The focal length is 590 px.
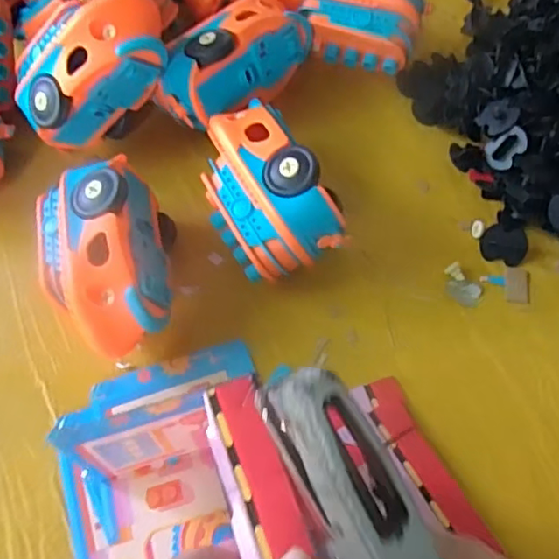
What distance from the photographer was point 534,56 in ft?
1.600

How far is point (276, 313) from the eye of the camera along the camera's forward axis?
0.427 m

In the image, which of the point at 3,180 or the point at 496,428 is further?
the point at 3,180

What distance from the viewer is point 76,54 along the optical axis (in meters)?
0.428

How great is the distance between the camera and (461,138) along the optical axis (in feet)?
1.598

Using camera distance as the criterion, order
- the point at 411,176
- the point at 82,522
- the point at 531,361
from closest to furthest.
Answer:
the point at 82,522 < the point at 531,361 < the point at 411,176

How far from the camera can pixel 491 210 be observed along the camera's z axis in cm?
45.6

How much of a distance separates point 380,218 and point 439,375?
134 mm

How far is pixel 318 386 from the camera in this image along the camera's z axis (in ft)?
0.677

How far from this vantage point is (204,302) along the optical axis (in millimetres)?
433

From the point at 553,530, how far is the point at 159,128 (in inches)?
16.66

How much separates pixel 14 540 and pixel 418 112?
436 mm

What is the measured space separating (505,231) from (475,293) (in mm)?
53

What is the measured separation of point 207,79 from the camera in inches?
17.96

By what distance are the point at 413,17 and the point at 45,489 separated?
17.98 inches

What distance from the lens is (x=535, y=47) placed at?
1.622ft

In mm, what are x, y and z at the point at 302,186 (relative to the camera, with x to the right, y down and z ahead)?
(15, -61, 389)

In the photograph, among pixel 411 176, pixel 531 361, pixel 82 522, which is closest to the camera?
pixel 82 522

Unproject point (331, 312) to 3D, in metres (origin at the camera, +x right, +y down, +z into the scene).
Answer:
(0.038, 0.024, 0.424)

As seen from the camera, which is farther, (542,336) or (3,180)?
(3,180)

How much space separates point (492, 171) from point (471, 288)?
0.102 m

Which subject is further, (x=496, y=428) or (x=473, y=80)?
(x=473, y=80)

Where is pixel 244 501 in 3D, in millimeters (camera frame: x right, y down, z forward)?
(-16, 103, 271)
